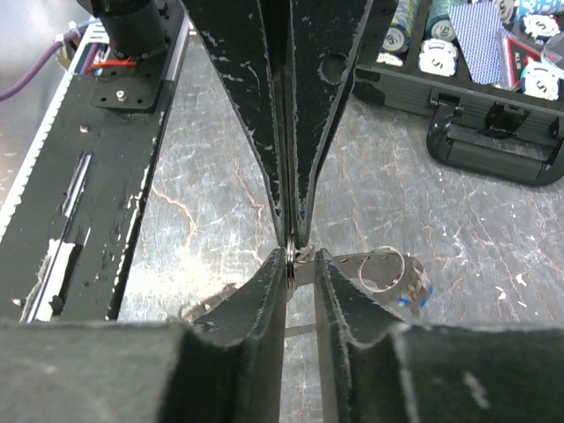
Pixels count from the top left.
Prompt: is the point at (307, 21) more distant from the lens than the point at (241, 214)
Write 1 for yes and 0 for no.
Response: 0

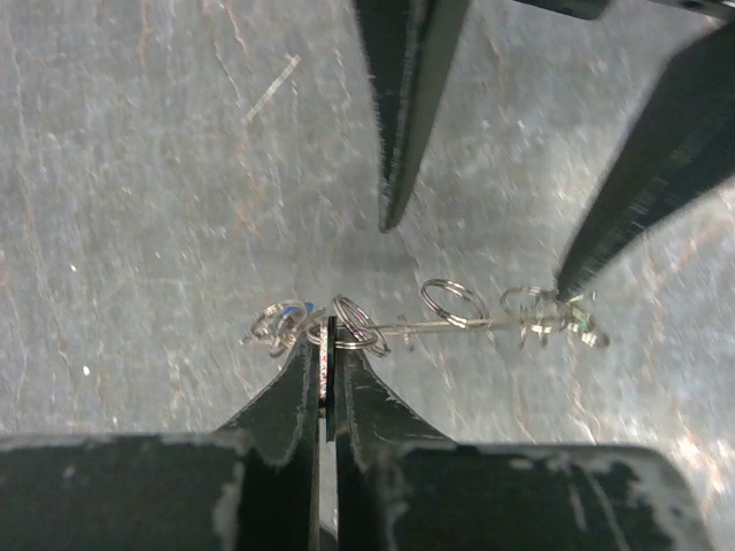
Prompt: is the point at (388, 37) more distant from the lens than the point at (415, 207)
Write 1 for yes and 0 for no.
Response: 0

